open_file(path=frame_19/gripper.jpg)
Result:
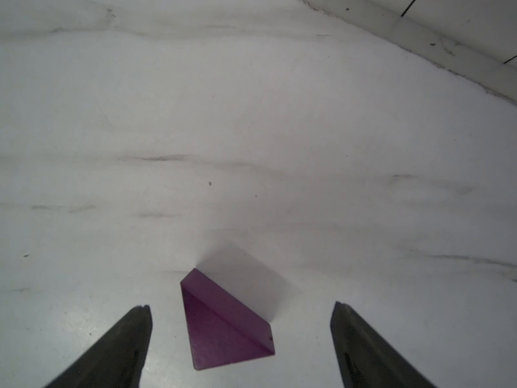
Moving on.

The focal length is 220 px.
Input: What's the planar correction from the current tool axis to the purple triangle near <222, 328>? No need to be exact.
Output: left 1 cm, down 2 cm
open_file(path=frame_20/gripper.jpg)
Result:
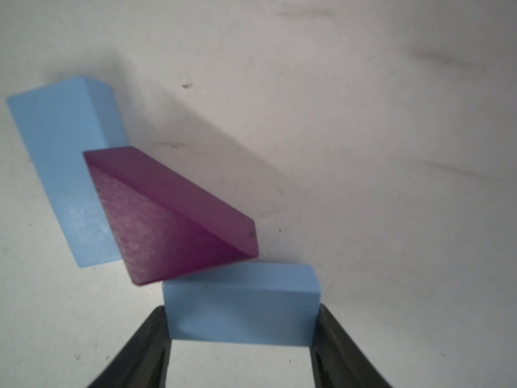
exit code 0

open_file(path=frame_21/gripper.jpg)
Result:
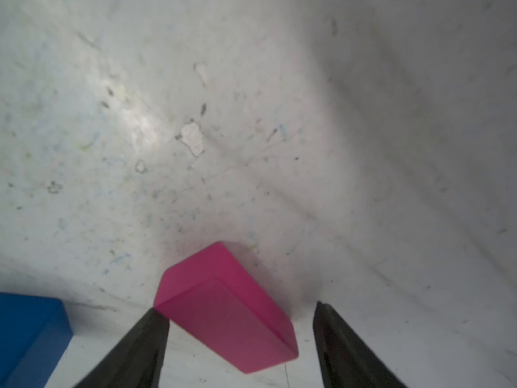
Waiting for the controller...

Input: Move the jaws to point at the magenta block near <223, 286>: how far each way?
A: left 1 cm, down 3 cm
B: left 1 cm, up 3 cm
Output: B
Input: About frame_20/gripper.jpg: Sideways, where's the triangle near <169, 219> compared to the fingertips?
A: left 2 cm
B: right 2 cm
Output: A
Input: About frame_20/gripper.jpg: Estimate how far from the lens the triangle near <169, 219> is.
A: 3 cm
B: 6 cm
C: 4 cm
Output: B
